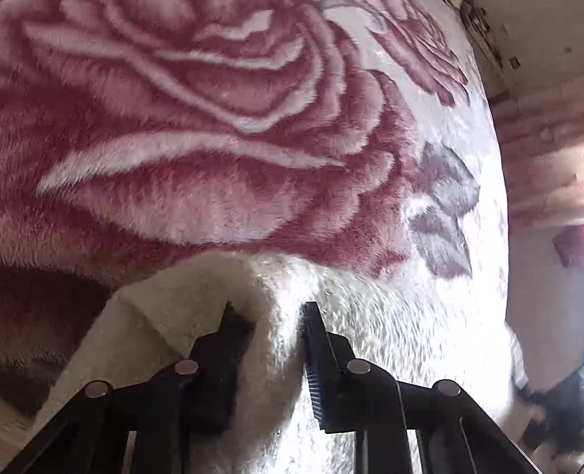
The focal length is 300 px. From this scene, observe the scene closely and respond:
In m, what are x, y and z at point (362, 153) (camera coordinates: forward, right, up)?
(0.270, 0.068, 0.078)

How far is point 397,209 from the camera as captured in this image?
0.29 metres

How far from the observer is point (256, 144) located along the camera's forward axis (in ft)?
0.67

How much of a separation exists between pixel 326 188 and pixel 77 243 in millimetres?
183

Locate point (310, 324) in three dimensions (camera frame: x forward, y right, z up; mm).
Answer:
(102, 7, -31)

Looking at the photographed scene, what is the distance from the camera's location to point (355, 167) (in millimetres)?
261

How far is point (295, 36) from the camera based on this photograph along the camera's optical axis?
0.790 ft

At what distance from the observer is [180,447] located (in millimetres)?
50

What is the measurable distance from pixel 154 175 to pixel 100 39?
109 mm

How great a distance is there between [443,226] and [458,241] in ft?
0.17

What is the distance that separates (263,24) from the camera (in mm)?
218

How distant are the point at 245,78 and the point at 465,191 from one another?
376 mm

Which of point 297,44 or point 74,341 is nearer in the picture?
point 74,341

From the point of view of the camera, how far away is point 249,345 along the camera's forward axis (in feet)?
0.31

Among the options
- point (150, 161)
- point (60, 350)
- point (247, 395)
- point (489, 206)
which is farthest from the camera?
point (489, 206)

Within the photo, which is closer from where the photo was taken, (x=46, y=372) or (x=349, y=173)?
(x=46, y=372)

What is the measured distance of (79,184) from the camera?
0.13 m

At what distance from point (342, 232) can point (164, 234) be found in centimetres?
14.0

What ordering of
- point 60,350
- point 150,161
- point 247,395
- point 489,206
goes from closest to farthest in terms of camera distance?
point 247,395, point 60,350, point 150,161, point 489,206

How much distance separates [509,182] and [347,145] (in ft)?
5.10

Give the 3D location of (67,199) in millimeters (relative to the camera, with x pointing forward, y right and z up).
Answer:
(125, -119, 19)

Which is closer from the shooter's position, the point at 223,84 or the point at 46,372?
the point at 46,372

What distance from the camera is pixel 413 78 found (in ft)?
1.20
